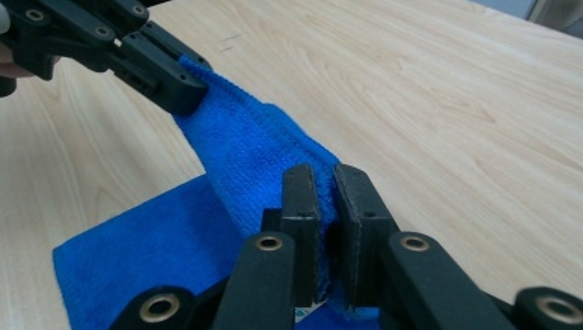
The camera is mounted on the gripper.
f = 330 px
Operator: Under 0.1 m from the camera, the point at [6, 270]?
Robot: no
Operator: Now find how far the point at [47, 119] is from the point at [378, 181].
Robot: Just about 0.297 m.
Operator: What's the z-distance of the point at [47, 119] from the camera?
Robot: About 0.297 m from the camera.
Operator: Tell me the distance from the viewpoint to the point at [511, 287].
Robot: Maybe 0.181 m.
